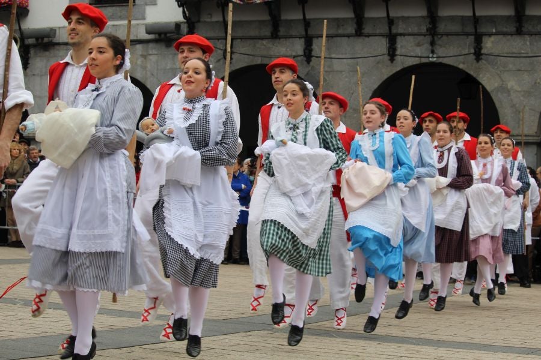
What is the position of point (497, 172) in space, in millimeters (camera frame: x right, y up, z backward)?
(3010, 100, -12961)

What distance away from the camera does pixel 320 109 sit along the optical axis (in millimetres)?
8852

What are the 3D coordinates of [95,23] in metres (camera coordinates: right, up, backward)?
(-1.14, 1.03, -6.37)

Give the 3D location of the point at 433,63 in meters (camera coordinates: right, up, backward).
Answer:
(3.24, 2.32, -19.42)

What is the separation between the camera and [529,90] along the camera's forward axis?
62.2 feet

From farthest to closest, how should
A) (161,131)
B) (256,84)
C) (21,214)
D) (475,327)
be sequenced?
(256,84), (475,327), (161,131), (21,214)

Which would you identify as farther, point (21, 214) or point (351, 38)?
point (351, 38)

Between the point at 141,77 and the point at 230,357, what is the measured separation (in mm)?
15530

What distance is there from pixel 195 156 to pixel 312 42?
14.1 meters

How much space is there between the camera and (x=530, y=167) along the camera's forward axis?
18.5 meters

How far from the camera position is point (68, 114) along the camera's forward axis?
5332 mm

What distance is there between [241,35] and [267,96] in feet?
13.5

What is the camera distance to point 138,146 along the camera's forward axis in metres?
24.6

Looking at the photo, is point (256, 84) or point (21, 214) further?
point (256, 84)

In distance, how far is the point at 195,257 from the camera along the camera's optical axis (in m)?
6.17

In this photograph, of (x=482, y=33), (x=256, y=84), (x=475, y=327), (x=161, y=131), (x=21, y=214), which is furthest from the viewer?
(x=256, y=84)

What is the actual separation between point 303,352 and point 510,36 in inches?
538

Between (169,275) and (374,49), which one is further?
(374,49)

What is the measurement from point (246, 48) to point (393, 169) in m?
12.2

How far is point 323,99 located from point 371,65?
10.7 metres

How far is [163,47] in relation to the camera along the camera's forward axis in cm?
2103

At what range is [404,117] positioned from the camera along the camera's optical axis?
10117 mm

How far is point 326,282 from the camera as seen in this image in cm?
1345
